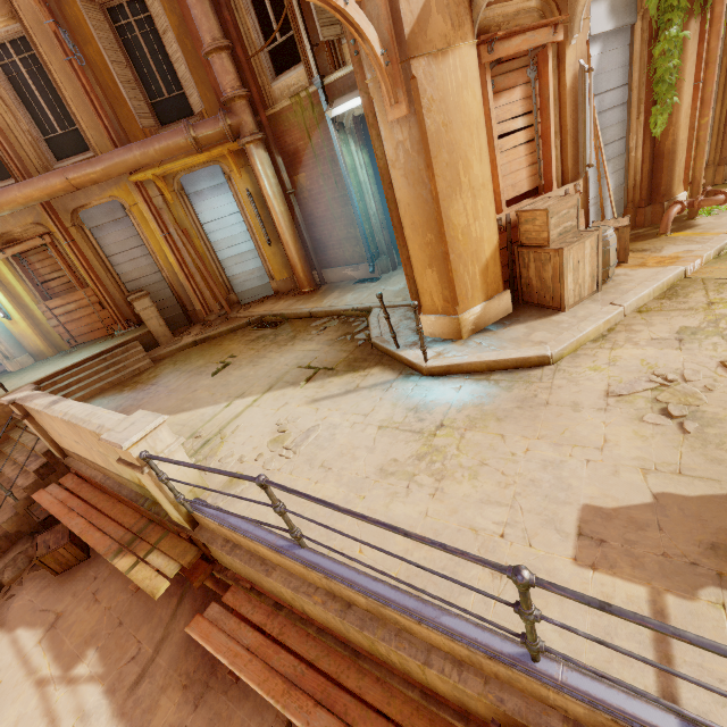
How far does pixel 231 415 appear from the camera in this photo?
6180 millimetres

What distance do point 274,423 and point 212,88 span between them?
29.9ft

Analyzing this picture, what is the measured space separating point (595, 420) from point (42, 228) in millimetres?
13877

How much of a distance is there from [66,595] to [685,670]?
8508 mm

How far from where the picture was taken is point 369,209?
9.34 meters

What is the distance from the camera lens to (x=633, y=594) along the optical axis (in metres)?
2.43

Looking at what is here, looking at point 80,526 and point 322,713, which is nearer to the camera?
point 322,713

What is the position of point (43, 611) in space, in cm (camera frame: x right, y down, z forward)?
(-542, 420, 616)

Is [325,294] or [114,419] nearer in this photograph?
[114,419]

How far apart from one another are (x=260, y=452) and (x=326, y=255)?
7038 mm

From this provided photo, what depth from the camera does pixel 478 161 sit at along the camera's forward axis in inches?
194

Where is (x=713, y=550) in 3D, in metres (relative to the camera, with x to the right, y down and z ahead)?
(2.42, 1.29, 2.51)

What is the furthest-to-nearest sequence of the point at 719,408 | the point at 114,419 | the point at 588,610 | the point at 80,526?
the point at 80,526 → the point at 114,419 → the point at 719,408 → the point at 588,610

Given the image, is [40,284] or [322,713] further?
[40,284]

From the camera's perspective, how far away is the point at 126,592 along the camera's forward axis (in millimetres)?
6051

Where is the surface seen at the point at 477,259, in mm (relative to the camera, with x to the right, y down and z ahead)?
(1703, -1550, 5422)

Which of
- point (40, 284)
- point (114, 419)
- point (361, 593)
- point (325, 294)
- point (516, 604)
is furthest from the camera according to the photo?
point (40, 284)

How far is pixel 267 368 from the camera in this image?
740 centimetres

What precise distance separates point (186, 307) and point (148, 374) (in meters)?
3.06

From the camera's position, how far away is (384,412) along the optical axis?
16.3 ft

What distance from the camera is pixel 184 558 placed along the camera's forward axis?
4508mm

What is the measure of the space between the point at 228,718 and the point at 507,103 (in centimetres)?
941

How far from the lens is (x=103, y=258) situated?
10734mm
